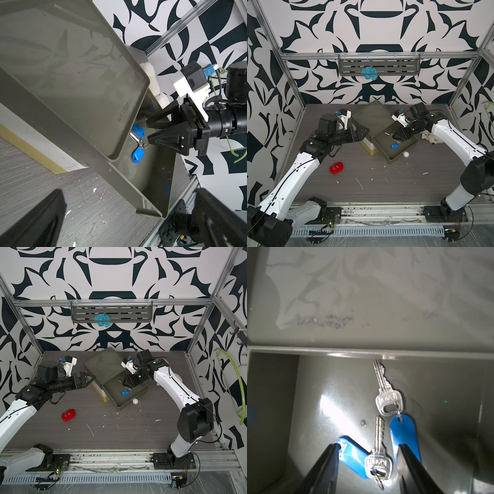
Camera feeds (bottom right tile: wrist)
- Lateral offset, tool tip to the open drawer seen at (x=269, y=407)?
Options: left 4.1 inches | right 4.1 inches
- left 4.1 inches
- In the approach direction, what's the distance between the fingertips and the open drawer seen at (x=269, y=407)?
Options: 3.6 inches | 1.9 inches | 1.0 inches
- 1.9 inches
